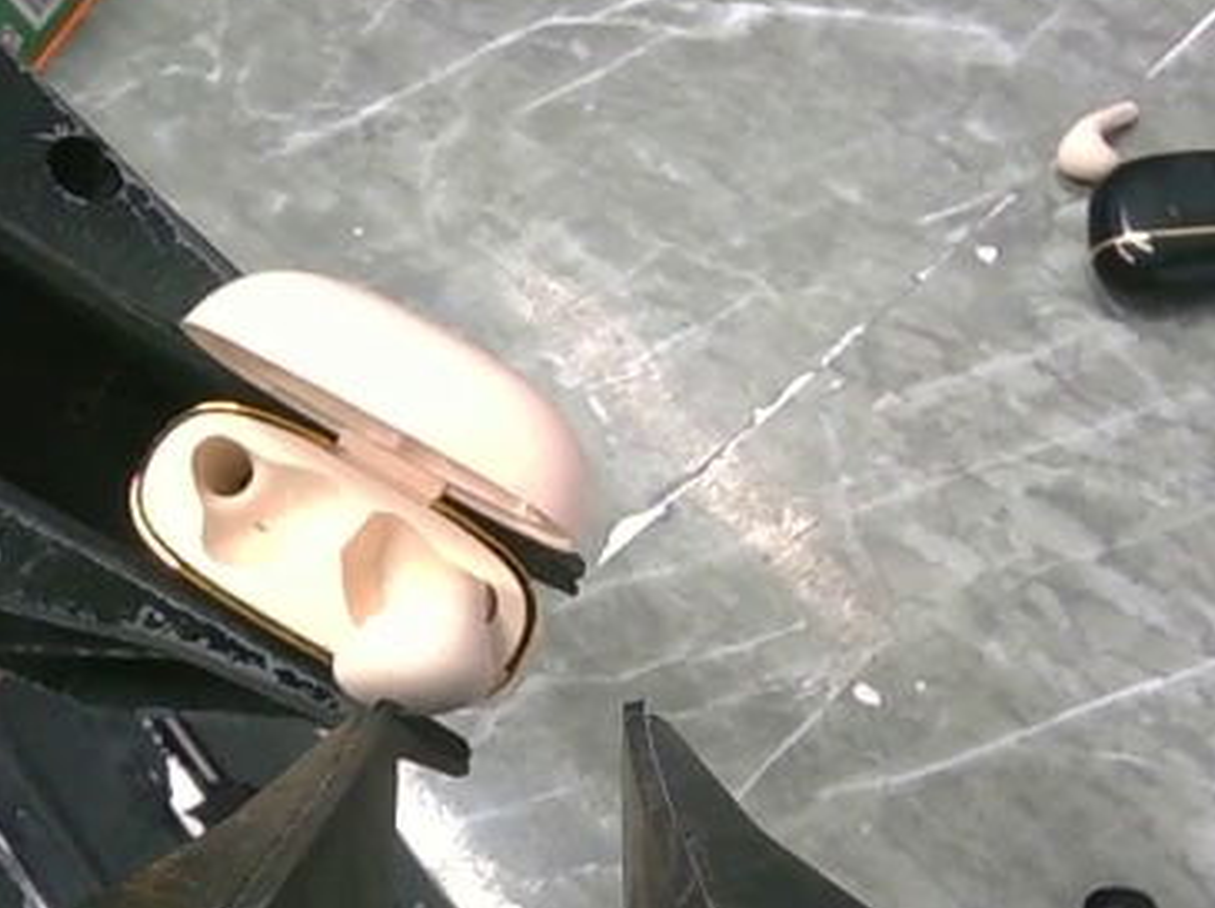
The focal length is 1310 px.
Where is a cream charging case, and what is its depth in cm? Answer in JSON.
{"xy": [331, 530], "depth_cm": 16.0}
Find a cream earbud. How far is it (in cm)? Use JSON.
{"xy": [1083, 157], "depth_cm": 39.4}
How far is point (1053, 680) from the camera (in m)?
0.37
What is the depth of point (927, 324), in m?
0.40
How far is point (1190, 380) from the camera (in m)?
0.38
